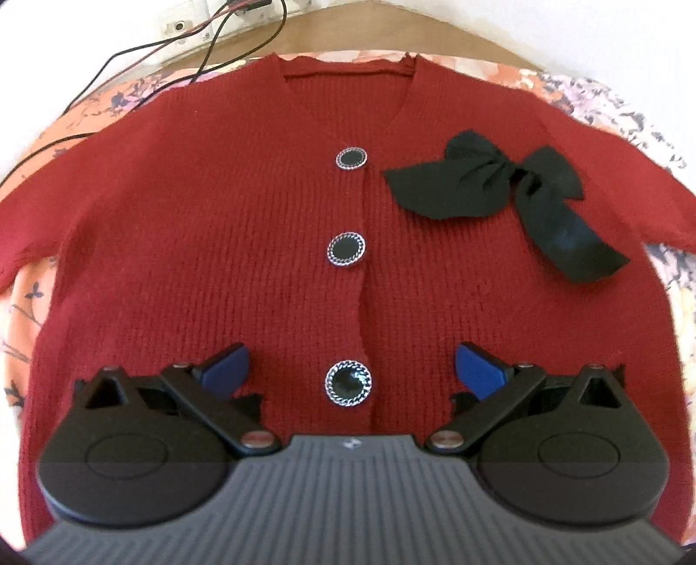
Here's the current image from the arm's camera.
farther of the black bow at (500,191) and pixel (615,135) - pixel (615,135)
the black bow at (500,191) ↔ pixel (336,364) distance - 0.15 meters
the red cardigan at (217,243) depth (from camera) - 0.18 meters
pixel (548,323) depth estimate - 0.16 meters
